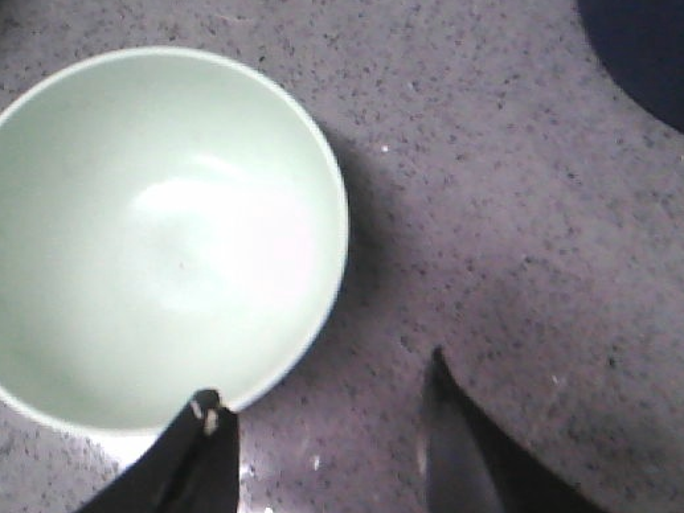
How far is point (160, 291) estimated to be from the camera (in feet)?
0.836

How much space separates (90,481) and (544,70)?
24.3cm

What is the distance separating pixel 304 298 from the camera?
232mm

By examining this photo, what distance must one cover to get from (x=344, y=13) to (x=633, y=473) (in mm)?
215

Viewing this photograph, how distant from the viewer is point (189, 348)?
0.249 m

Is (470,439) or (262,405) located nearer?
(470,439)

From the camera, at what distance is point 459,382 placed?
24.7 cm

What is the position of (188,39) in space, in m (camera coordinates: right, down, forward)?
(-0.068, -0.096, 0.285)

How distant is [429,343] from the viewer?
0.824 ft

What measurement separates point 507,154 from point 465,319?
7.0cm

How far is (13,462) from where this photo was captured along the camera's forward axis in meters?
0.244

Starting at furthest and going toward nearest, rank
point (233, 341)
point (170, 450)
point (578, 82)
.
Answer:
point (578, 82), point (233, 341), point (170, 450)

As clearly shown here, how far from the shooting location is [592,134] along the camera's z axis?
270 millimetres

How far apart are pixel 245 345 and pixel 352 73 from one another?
0.124 metres

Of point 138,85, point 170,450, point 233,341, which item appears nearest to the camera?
point 170,450

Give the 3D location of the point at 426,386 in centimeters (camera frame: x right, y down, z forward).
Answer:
(1.4, 2.2, 11.2)

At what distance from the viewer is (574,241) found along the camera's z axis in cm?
25.9

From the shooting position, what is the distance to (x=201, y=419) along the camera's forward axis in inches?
3.84

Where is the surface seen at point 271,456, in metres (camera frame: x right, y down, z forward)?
(-0.026, 0.075, 0.243)

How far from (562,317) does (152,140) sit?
6.73 inches

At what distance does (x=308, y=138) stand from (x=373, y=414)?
0.348 feet

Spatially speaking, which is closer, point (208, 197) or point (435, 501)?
point (435, 501)

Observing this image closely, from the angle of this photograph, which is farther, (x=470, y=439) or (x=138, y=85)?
(x=138, y=85)
